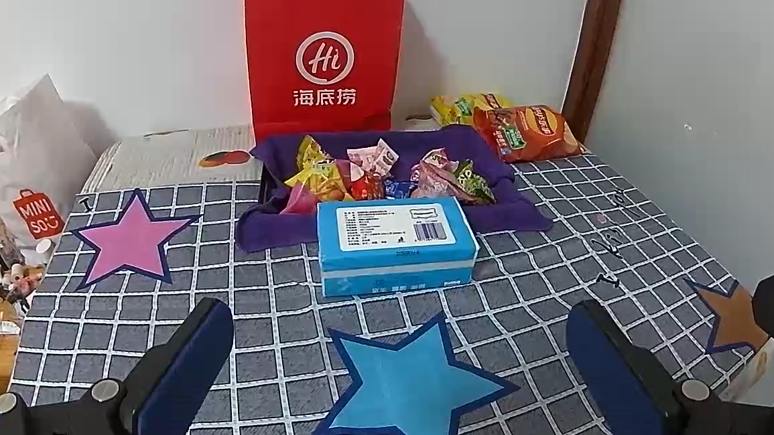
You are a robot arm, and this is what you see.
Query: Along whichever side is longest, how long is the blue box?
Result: 15.5 centimetres
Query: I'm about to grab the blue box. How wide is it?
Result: 9.6 centimetres
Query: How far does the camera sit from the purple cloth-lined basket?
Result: 44.2 centimetres
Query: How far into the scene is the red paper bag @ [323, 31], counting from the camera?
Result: 54.4 centimetres
